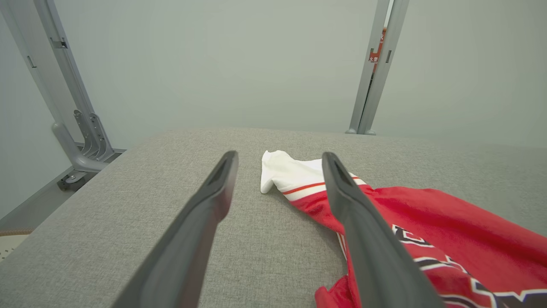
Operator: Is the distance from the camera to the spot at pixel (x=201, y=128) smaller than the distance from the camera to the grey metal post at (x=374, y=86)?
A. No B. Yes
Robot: B
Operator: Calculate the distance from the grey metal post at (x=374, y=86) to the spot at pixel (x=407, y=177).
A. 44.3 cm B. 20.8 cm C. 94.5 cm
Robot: A
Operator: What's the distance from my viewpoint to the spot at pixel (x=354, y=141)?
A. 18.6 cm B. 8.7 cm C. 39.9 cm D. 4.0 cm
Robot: C
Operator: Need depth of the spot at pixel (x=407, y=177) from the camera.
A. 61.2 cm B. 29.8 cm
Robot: B
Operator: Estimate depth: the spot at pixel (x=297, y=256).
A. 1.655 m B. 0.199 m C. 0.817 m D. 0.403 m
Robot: B
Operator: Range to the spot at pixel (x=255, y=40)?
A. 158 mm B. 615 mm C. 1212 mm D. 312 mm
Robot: B
